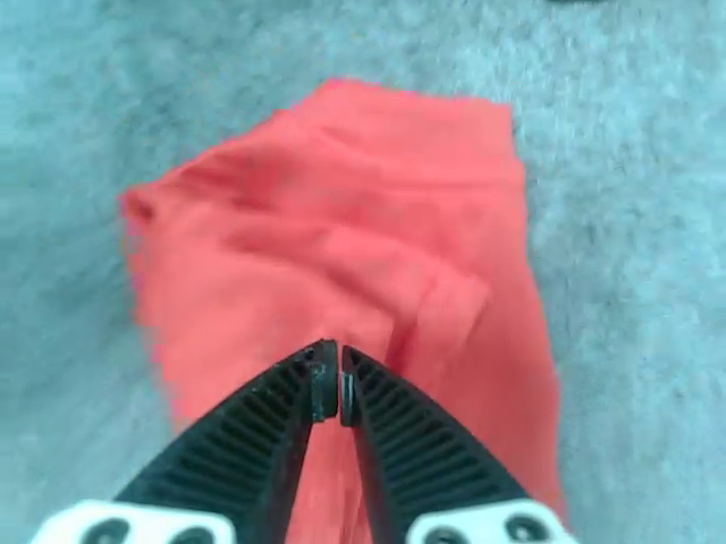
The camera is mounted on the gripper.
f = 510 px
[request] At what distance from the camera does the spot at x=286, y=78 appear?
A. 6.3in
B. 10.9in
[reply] A.
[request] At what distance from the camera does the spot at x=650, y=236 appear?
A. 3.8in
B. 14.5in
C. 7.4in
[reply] C.
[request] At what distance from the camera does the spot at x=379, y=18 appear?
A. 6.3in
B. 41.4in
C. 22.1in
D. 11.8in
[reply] A.
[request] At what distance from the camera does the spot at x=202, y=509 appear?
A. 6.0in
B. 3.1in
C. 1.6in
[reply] B.
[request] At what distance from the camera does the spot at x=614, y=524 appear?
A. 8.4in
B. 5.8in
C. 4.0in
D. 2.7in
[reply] A.
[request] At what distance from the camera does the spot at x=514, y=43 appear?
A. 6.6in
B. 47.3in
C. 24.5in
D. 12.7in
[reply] A.
